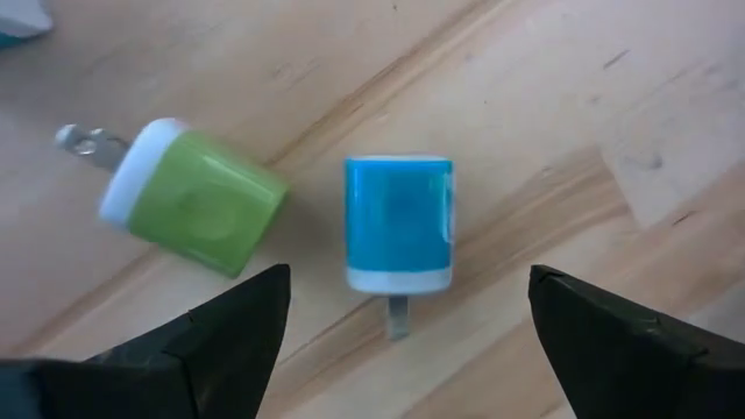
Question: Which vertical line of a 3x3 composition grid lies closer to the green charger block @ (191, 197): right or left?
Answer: left

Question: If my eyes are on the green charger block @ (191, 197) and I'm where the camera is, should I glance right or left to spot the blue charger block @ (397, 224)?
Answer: right

